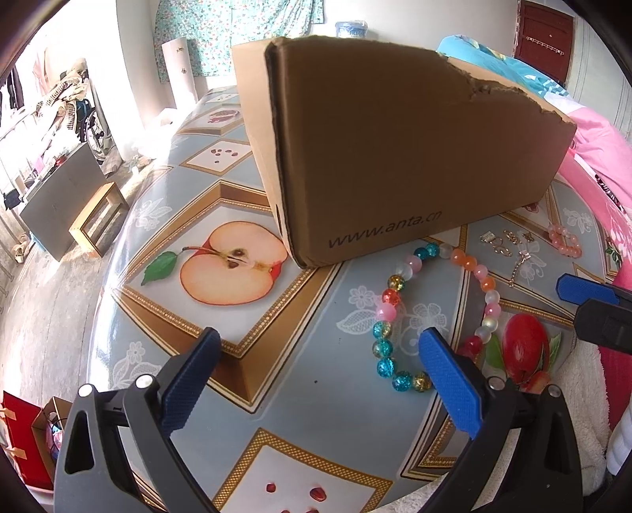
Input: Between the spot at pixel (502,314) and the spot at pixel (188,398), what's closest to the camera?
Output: the spot at pixel (188,398)
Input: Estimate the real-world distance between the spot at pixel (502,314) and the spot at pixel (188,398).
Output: 6.8 inches
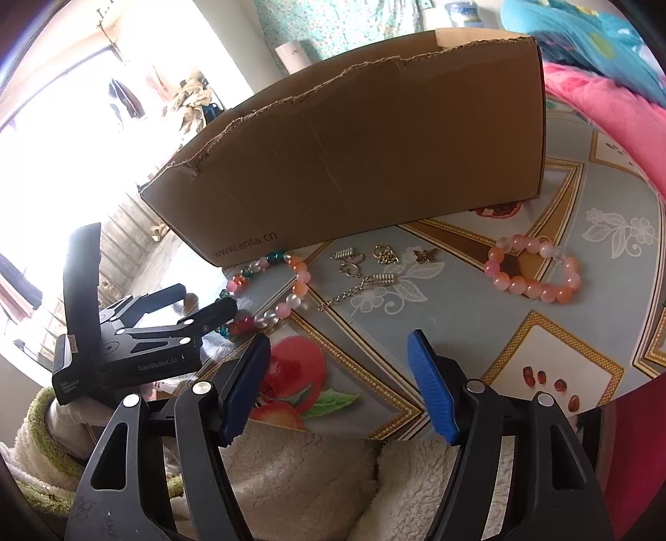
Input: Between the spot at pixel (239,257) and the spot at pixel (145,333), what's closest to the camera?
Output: the spot at pixel (145,333)
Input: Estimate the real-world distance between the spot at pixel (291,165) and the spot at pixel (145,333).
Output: 5.3 inches
